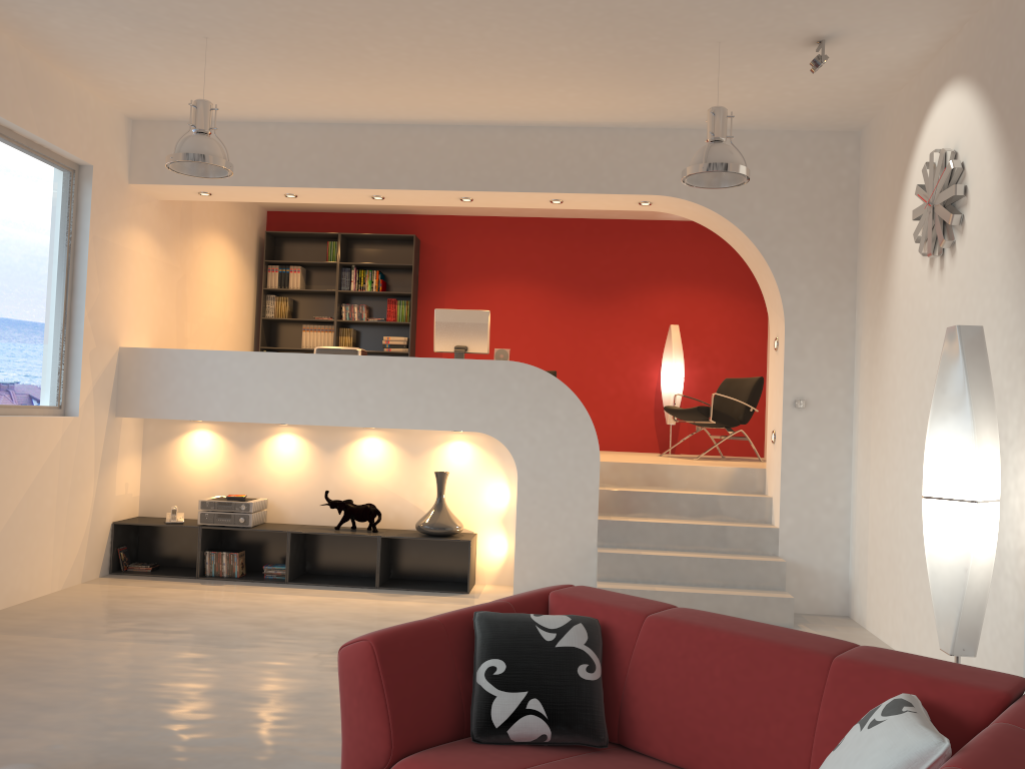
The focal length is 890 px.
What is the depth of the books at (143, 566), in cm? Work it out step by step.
Edges: (128, 566), (158, 566)
Real size ≈ 23.8 cm
Apparent size = 158 − 128 = 30 px
Depth = focal length × real size / apparent size = 890 × 23.8 / 30 = 706.1 cm
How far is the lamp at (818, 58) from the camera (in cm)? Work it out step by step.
Edges: (825, 40), (812, 73)
Real size ≈ 19.7 cm
Apparent size = √((825 − 812)² + (73 − 40)²) = 35 px
Depth = focal length × real size / apparent size = 890 × 19.7 / 35 = 500.9 cm
